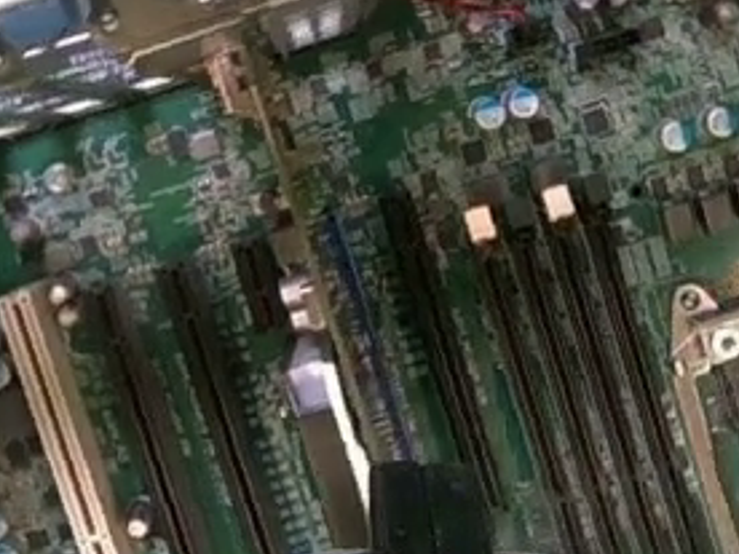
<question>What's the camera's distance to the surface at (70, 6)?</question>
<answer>16 centimeters.</answer>
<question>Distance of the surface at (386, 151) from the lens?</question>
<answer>28 centimeters.</answer>
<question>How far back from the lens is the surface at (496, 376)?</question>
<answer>29 centimeters.</answer>
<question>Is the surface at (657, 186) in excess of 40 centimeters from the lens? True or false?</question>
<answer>False.</answer>
